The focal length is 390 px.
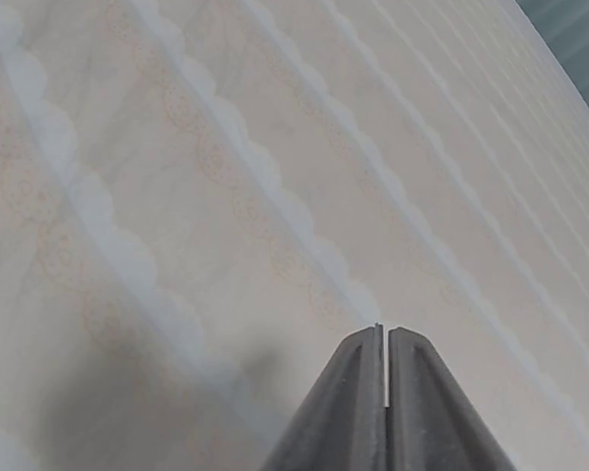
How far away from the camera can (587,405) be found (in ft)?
0.95

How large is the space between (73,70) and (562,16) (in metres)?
1.43

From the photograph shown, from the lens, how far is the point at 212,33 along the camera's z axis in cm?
21.0

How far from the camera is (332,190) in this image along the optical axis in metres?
0.22

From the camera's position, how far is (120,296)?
0.15 meters

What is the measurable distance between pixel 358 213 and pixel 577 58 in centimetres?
133.1

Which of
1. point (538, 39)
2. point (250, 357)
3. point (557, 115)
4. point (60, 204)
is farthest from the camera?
point (538, 39)

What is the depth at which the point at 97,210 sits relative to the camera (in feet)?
0.50

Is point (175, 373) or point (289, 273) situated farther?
point (289, 273)

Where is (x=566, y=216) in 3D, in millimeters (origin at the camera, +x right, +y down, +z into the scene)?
(326, -10, 409)

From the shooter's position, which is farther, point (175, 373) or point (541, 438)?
point (541, 438)

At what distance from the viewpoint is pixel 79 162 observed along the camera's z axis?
0.500 feet

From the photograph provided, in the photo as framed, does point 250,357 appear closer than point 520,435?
Yes

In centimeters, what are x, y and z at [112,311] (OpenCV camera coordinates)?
(-6.6, 2.9, 14.6)

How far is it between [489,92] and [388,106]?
0.22 meters

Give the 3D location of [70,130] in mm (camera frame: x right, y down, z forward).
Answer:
(-94, -38, 153)

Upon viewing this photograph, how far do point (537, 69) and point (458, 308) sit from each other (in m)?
0.65

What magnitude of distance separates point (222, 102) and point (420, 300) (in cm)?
15.8

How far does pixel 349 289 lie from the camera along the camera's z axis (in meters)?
0.20

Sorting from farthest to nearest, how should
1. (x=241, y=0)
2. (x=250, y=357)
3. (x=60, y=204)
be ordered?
(x=241, y=0) → (x=250, y=357) → (x=60, y=204)

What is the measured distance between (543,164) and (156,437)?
0.48 m

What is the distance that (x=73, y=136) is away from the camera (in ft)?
0.50

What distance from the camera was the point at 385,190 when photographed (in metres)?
0.25
